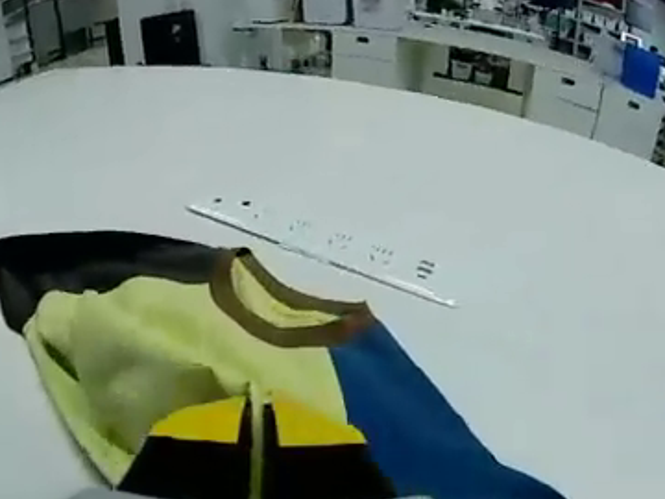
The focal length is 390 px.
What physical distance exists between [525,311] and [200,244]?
0.30m

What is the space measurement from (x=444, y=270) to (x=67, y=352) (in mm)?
312

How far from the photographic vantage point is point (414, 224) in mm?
399

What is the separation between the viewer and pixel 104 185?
17.22 inches

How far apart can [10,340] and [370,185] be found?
0.41 metres

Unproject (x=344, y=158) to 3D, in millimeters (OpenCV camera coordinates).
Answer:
(19, -124, 522)

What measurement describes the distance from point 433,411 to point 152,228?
1.027ft

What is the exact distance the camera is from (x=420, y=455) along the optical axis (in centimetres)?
20.2

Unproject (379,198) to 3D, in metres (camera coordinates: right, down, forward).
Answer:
(0.054, -0.056, 0.436)

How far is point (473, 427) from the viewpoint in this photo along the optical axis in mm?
221

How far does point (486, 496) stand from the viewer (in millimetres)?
170

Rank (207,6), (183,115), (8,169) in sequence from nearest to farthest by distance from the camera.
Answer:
(8,169) → (183,115) → (207,6)

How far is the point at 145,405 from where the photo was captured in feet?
0.59

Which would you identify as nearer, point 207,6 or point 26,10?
point 207,6

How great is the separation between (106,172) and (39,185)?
0.351 ft

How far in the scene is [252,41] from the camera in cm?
250.0

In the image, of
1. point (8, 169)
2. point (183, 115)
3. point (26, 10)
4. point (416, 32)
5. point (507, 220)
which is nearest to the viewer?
point (507, 220)

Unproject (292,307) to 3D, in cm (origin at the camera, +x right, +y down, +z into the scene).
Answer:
(-2.9, 4.4, 29.1)

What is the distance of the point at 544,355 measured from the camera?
0.27 meters

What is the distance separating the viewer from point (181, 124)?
0.61 m

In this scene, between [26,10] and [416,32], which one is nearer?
[416,32]

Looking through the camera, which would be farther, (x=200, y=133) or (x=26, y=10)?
(x=26, y=10)

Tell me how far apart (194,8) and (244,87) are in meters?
1.93
